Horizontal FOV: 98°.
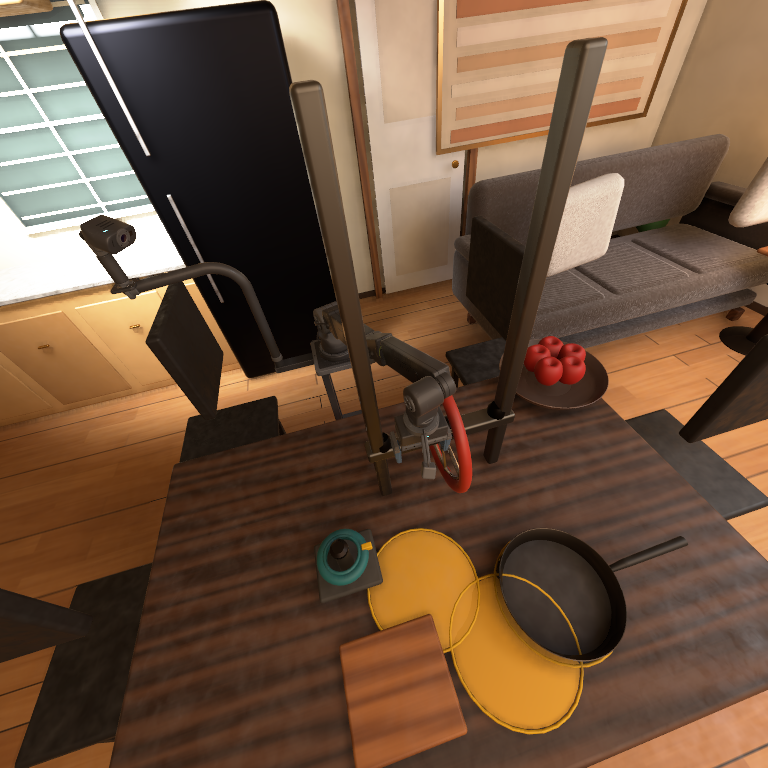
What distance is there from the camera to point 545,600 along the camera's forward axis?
773 millimetres

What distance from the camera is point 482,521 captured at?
917 mm

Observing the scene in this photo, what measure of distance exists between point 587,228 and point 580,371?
3.450 ft

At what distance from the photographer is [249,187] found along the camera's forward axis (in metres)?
1.71

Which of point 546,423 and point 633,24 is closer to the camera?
point 546,423

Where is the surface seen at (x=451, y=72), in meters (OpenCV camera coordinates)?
(0.438, -2.020, 2.173)

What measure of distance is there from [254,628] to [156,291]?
2.06 meters

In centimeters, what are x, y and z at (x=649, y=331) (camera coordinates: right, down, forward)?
(196.4, -38.8, 247.8)

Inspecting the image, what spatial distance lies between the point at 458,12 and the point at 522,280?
8.018ft

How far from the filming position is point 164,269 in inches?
78.51

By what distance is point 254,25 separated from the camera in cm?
134.7

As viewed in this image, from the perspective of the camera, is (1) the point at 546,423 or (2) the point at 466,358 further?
(2) the point at 466,358

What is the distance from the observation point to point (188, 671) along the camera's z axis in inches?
29.58

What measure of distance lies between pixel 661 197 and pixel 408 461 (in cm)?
279.1

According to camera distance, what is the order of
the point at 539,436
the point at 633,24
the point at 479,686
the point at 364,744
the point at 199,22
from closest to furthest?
the point at 364,744 < the point at 479,686 < the point at 539,436 < the point at 199,22 < the point at 633,24

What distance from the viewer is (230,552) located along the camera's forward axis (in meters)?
0.93

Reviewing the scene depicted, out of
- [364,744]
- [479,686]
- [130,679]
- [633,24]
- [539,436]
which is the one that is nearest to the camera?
[364,744]

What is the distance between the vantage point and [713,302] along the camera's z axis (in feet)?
7.53

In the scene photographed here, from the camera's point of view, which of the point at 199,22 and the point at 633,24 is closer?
the point at 199,22

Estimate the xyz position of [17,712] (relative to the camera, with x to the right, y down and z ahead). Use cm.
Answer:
(-142.9, 128.1, 130.7)

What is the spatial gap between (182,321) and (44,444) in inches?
76.03

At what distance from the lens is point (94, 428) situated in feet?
7.70

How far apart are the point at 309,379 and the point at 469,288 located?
1315mm
